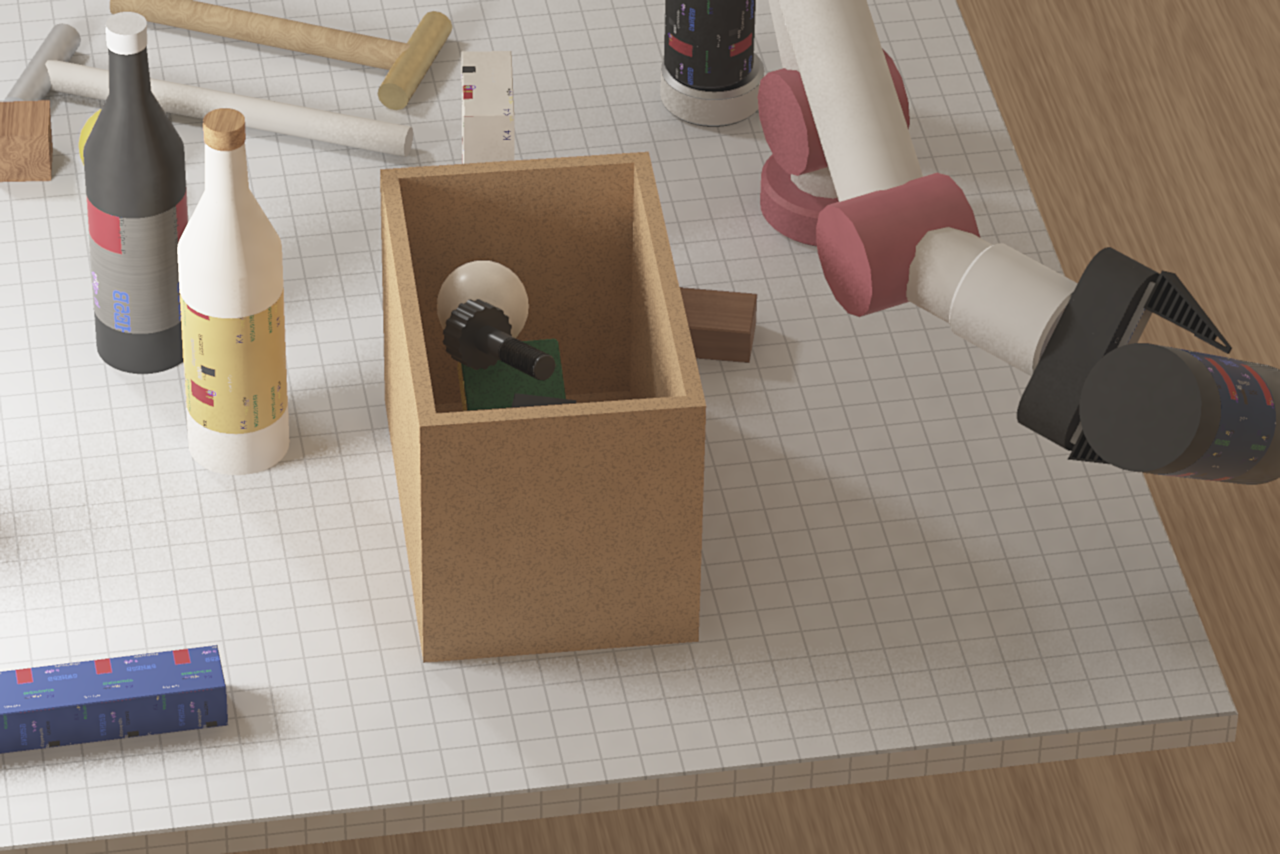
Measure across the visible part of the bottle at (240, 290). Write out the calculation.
True size ≈ 7.5 cm
Edge pixels: (180, 294), (283, 288)
Apparent size = √((283 - 180)² + (294 - 288)²) = 103 px
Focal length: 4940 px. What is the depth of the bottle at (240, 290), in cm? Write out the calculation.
Depth = focal length · true size / apparent size = 4940 · 7.5 / 103 = 359.7 cm
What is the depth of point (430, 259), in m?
3.684
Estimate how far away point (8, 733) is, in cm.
345.9
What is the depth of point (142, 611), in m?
3.589
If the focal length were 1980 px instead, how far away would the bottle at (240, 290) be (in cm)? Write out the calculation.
Depth = focal length · true size / apparent size = 1980 · 7.5 / 103 = 144.2 cm
